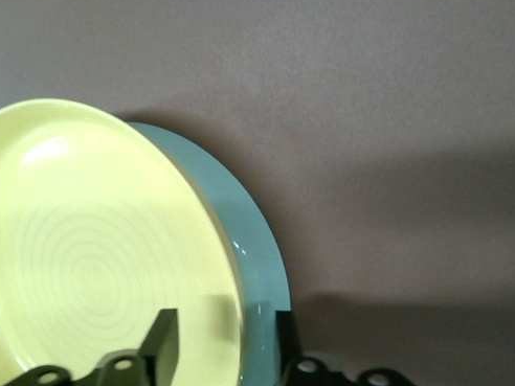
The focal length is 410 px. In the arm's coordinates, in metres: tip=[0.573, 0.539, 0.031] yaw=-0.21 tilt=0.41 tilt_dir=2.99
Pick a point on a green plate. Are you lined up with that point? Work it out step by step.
Green plate: at (261, 250)
Where the gripper would land: (241, 320)
Error right in the picture ≈ 0.004 m
Error up in the picture ≈ 0.028 m
Picture right, in the arm's axes = (cos(yaw), sin(yaw)) = (cos(-0.21), sin(-0.21)) = (0.978, -0.208)
Picture up, in the arm's axes = (-sin(yaw), cos(yaw)) = (0.208, 0.978)
Move = error right * picture right + error up * picture up = 0.004 * (0.978, -0.208) + 0.028 * (0.208, 0.978) = (0.010, 0.027) m
Target = tip + move = (0.573, 0.539) + (0.010, 0.027) = (0.583, 0.566) m
Distance to move = sqrt(0.010^2 + 0.027^2) = 0.029 m
Lined up (within 0.02 m)? 0.029 >= 0.02, so no
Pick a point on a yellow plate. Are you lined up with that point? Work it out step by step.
Yellow plate: at (74, 250)
Where the gripper would land: (241, 320)
Error right in the picture ≈ -0.104 m
Error up in the picture ≈ 0.019 m
Picture right, in the arm's axes = (cos(yaw), sin(yaw)) = (cos(-0.21), sin(-0.21)) = (0.978, -0.208)
Picture up, in the arm's axes = (-sin(yaw), cos(yaw)) = (0.208, 0.978)
Move = error right * picture right + error up * picture up = -0.104 * (0.978, -0.208) + 0.019 * (0.208, 0.978) = (-0.098, 0.040) m
Target = tip + move = (0.573, 0.539) + (-0.098, 0.040) = (0.475, 0.579) m
Distance to move = sqrt((-0.098)^2 + 0.040^2) = 0.106 m
Lined up (within 0.02 m)? 0.106 >= 0.02, so no
